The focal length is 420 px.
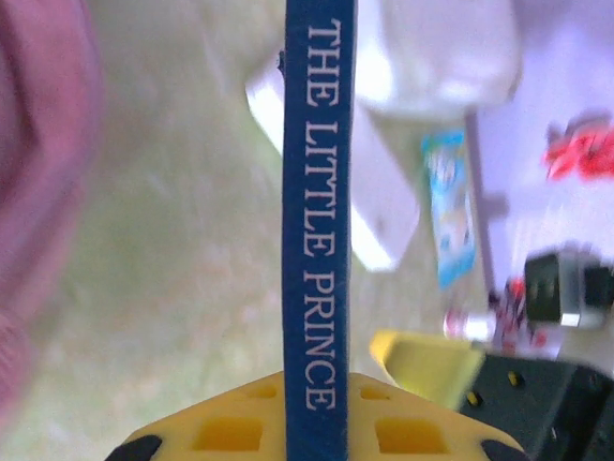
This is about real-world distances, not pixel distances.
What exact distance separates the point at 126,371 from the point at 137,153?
0.130 metres

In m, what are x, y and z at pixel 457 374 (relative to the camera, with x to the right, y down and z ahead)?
(0.060, 0.057, 0.165)

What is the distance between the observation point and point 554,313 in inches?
8.53

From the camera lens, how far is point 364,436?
64 mm

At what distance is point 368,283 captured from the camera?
15.73 inches

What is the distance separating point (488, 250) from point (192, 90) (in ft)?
1.665

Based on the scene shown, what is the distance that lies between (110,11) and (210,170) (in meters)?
0.112

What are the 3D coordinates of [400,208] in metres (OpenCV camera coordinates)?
(0.088, -0.021, 0.395)

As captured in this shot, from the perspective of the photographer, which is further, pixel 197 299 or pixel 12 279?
pixel 197 299

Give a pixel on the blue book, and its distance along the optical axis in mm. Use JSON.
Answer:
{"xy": [316, 173], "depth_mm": 56}

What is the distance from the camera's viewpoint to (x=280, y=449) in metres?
0.062

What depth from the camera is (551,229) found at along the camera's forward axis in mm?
568

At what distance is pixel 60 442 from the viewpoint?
0.709ft

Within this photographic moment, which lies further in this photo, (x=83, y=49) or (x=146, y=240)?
(x=146, y=240)

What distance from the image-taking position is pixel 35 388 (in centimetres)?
21.2

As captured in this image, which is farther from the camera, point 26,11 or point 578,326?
point 578,326

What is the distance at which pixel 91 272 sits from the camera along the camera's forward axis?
23.5cm

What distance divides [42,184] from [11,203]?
0.045 feet
